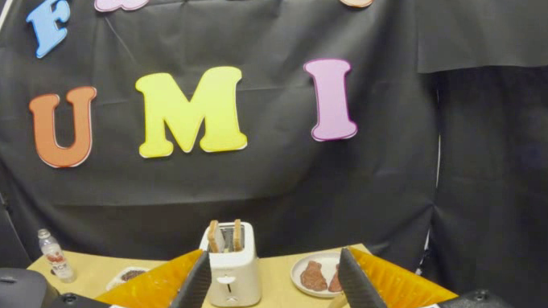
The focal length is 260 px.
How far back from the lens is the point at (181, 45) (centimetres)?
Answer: Roughly 76.6 cm from the viewpoint.
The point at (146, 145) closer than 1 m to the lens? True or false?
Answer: True.
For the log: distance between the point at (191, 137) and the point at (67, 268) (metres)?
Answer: My estimate is 0.615 m.
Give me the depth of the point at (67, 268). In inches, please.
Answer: Roughly 18.8 in.
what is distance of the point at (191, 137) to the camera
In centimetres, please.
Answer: Its depth is about 79.1 cm.
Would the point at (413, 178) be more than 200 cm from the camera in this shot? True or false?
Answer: False.
